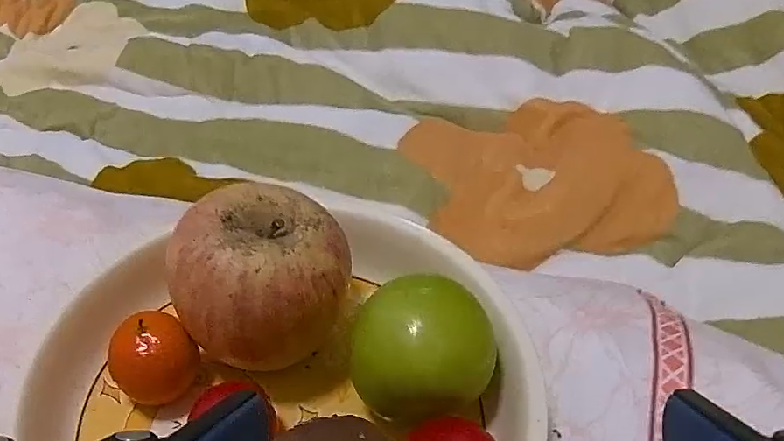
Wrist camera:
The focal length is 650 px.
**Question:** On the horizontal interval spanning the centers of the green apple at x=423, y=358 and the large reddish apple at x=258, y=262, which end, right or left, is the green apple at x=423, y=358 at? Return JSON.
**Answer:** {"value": "right"}

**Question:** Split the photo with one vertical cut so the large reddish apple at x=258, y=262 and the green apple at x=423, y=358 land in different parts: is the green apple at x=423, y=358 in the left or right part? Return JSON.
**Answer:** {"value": "right"}

